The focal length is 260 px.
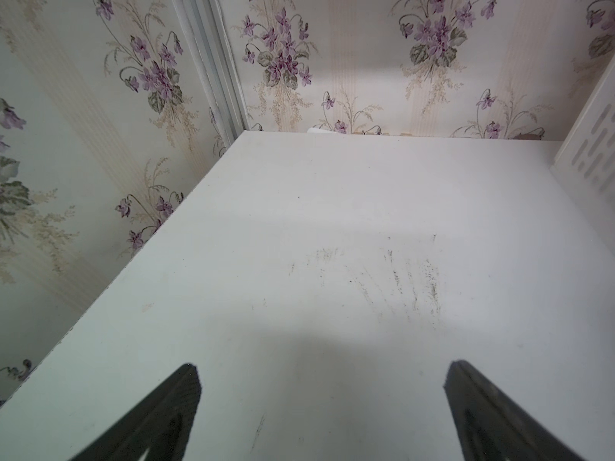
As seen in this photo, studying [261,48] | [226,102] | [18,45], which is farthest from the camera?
[226,102]

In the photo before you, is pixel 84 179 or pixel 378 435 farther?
pixel 84 179

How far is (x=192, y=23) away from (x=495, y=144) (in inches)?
17.60

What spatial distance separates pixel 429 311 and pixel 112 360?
24.5 cm

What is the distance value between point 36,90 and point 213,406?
0.948ft

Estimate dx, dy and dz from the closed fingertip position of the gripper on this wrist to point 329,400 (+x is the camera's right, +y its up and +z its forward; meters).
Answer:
(0.008, -0.053, 0.071)

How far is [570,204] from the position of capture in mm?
246

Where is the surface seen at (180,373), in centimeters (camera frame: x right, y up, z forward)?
(-4.2, -4.5, 9.0)

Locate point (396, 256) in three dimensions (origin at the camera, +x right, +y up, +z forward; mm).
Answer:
(83, -22, 234)

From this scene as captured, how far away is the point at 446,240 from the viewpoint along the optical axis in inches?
9.36

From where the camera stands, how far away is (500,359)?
0.166 m

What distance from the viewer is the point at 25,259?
242mm

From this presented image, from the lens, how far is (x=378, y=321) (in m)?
0.196

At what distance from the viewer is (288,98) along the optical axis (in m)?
0.430

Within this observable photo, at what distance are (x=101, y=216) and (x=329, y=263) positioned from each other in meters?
0.253

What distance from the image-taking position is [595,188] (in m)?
0.224

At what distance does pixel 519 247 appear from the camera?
22.2 centimetres

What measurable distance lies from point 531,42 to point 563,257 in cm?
26.6

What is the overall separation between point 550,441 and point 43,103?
37.7 cm

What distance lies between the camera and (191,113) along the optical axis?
1.313 feet

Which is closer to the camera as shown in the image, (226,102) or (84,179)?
(84,179)

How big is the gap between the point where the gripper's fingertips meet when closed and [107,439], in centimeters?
6.2

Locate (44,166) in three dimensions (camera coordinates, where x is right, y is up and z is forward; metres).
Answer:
(-0.235, 0.054, 0.248)

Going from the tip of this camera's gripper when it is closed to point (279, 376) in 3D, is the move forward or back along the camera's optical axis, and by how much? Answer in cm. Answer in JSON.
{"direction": "forward", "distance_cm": 8.6}

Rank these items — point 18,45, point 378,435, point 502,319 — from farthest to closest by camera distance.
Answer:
point 18,45
point 502,319
point 378,435

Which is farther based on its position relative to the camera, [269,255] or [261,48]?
[261,48]

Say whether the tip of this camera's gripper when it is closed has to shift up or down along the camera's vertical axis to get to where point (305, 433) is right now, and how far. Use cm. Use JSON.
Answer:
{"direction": "down", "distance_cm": 6.5}
